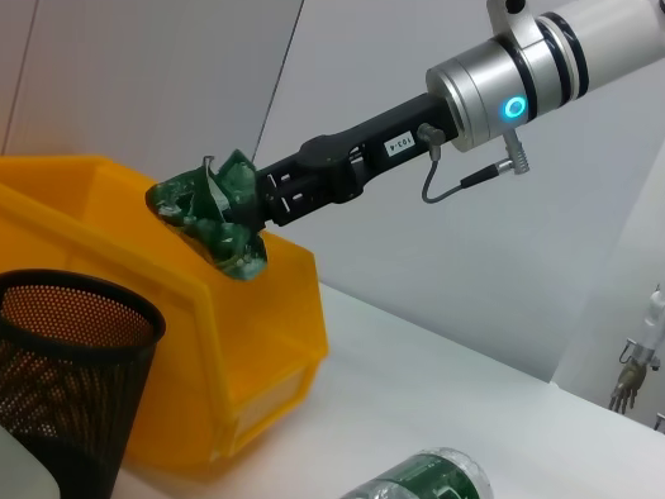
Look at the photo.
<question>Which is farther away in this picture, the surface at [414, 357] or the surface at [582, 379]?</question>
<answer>the surface at [582, 379]</answer>
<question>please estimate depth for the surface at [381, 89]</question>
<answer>83.2 cm</answer>
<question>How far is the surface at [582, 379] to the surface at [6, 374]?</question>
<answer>226.6 cm</answer>
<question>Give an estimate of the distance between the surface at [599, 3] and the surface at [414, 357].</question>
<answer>39.6 cm</answer>
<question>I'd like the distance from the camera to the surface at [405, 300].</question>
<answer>87.0 cm</answer>
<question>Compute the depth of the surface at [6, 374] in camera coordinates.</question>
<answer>33.9 cm</answer>
